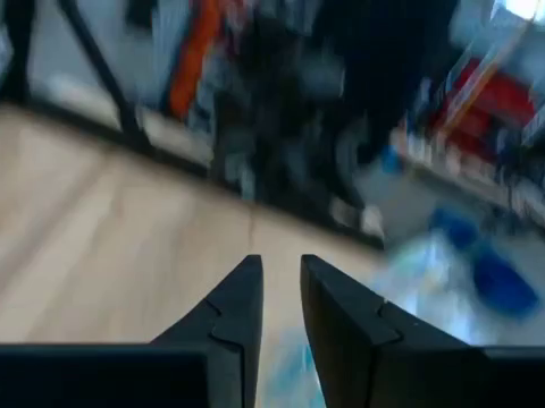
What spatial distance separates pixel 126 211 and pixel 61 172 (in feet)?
0.346

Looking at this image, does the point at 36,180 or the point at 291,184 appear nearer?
the point at 291,184

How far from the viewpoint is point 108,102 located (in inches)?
26.38

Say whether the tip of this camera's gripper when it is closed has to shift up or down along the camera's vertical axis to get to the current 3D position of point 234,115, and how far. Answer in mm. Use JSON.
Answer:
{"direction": "up", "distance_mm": 109}

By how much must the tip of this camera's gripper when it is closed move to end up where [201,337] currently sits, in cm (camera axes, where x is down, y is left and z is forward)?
(0.3, 1.4, -5.1)

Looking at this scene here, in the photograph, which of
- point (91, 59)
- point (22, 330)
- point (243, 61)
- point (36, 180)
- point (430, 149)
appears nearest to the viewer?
point (22, 330)

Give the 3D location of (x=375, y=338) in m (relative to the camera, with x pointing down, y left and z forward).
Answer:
(0.022, -0.017, 0.061)

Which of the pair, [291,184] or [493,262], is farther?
[493,262]

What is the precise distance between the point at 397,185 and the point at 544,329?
175.8cm

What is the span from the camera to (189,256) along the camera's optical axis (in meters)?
0.457

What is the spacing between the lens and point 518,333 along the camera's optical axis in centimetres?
258.6

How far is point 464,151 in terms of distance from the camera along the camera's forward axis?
4237 mm

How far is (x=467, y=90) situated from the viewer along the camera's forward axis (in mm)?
4030

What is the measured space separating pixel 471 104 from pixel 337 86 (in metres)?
4.367

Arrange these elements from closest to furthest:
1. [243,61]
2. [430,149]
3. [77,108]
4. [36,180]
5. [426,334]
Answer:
1. [426,334]
2. [243,61]
3. [36,180]
4. [77,108]
5. [430,149]

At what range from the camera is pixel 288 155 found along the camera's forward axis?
0.340m

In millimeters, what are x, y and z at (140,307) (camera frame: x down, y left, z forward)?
(106, 135, 361)

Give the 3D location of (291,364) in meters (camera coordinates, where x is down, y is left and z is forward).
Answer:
(0.174, -0.019, 0.397)

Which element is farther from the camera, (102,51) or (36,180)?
(102,51)

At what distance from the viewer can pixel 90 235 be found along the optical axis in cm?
40.8

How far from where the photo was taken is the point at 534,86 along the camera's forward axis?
4.009m

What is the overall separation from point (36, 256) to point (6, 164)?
0.165 metres

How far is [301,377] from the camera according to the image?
386mm

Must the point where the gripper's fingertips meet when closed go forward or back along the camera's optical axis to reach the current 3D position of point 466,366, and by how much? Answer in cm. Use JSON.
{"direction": "back", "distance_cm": 7.0}

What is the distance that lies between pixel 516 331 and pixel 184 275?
2.907m

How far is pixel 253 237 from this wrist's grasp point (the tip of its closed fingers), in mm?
455

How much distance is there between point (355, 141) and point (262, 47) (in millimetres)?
127
